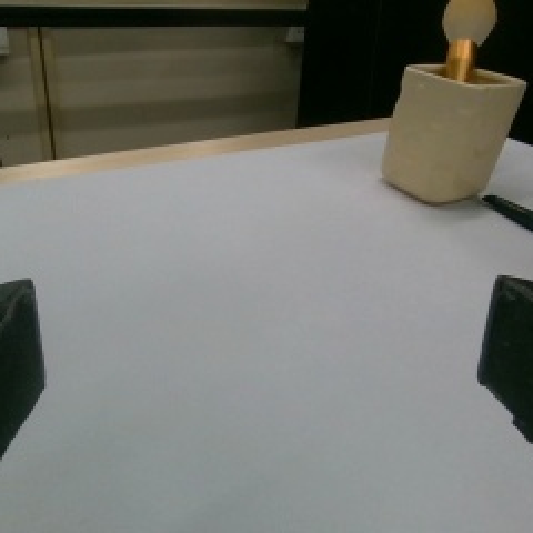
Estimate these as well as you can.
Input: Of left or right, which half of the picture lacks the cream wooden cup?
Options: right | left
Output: left
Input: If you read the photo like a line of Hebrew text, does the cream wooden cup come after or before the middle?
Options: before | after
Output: before
